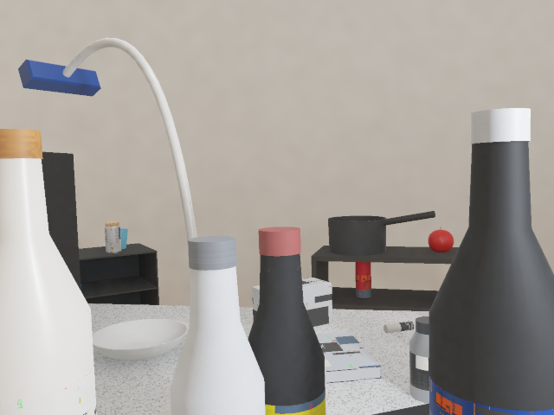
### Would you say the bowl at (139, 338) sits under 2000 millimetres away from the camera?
yes

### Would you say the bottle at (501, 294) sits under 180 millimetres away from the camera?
no

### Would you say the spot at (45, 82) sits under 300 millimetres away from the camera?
no

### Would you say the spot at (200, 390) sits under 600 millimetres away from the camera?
yes

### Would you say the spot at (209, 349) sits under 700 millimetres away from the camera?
yes

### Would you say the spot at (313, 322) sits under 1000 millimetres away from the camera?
yes

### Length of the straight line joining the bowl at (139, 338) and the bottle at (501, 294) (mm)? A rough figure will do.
673

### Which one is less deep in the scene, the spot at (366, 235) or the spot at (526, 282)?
spot at (526, 282)

